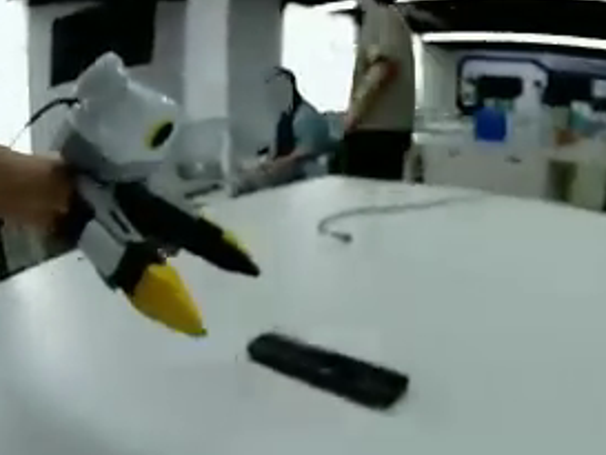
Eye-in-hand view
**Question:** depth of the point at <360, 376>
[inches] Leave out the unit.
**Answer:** 13.7

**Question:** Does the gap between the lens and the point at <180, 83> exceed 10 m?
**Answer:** No.

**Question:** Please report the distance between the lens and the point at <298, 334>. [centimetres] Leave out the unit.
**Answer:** 45.3

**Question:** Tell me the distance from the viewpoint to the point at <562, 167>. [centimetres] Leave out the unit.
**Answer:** 273.3

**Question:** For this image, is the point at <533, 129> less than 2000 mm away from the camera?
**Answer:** No.

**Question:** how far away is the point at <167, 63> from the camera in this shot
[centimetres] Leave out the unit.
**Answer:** 428.3

